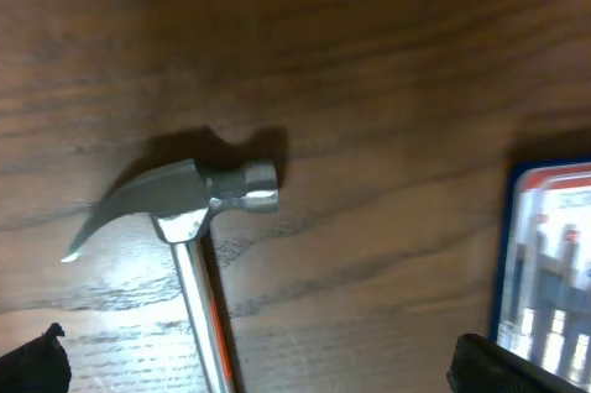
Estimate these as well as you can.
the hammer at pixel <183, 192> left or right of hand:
left
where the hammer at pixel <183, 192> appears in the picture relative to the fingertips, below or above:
above
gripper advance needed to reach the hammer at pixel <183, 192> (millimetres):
34
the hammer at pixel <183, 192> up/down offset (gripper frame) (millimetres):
31 up
